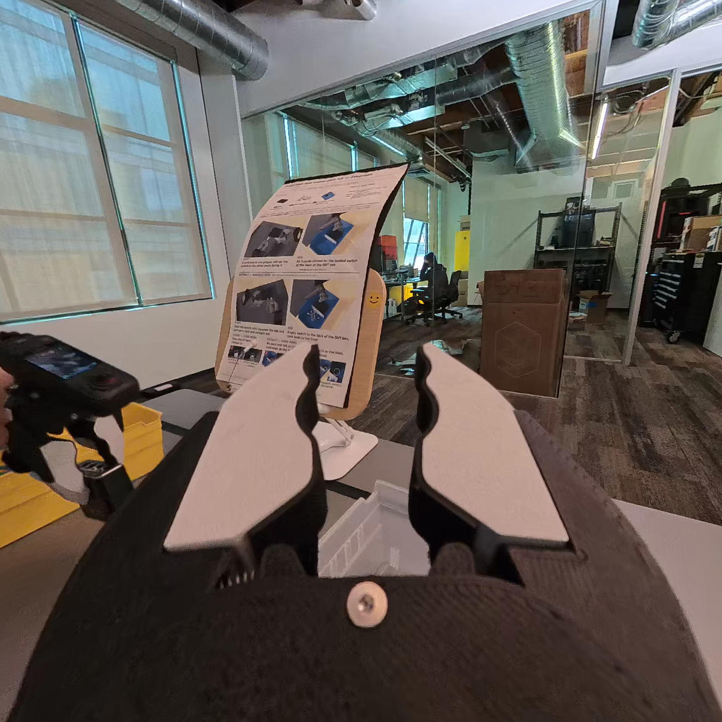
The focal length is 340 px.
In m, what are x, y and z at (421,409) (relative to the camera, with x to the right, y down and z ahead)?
(0.019, 0.015, 0.102)

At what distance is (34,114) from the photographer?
2.43 metres

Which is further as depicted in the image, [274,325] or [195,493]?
[274,325]

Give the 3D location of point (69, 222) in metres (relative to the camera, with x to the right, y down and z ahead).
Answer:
(-2.125, -1.006, 2.636)

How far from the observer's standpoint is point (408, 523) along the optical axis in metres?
0.38

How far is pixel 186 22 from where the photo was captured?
2464 mm

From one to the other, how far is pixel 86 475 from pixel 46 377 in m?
0.13

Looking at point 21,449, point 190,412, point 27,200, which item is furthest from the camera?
point 27,200

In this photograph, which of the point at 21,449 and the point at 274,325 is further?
the point at 274,325

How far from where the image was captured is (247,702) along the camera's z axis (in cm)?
4.1

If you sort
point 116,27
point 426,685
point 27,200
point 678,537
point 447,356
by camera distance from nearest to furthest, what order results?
point 426,685 → point 447,356 → point 678,537 → point 27,200 → point 116,27

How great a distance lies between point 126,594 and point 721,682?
472 millimetres

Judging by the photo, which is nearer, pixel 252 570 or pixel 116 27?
pixel 252 570

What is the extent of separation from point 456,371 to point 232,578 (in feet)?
0.26

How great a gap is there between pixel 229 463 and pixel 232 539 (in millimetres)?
19

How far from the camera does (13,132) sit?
7.730ft

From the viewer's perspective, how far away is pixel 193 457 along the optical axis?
3.16 inches

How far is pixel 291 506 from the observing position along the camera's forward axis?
2.70 inches

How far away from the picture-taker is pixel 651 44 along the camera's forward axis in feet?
7.69

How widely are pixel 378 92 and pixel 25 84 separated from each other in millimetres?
2749

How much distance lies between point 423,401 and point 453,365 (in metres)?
0.02

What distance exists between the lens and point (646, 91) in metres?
3.15

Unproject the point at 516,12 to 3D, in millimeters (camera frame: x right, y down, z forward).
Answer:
(946, -2087, 2072)
